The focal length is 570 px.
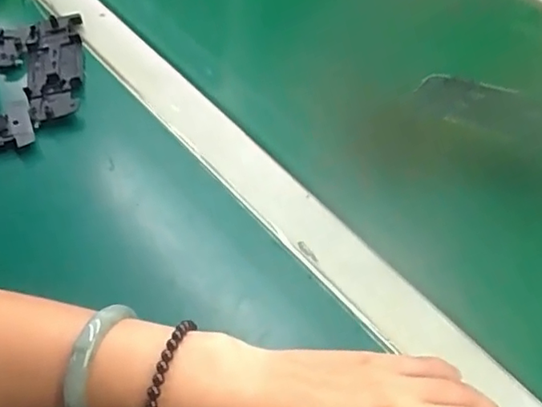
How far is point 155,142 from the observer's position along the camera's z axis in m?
0.427

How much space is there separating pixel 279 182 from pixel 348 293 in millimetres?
98

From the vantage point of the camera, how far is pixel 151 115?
17.70 inches

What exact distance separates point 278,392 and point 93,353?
9.0cm

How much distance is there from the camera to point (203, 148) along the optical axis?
1.441ft

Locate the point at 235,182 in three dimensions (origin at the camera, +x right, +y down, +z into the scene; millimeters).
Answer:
(-28, -15, 422)

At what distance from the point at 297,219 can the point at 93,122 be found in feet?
0.595

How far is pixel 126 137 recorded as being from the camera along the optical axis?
43.5cm

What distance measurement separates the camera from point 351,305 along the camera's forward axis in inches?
14.54

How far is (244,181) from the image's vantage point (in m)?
0.422

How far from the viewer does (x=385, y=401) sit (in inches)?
9.80

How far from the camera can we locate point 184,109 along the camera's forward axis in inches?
18.02

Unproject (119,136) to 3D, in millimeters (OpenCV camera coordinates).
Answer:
(-118, -51, 436)

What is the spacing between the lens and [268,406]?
24.6cm

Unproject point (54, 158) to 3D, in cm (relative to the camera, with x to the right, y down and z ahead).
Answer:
(-16.6, -3.4, 42.5)
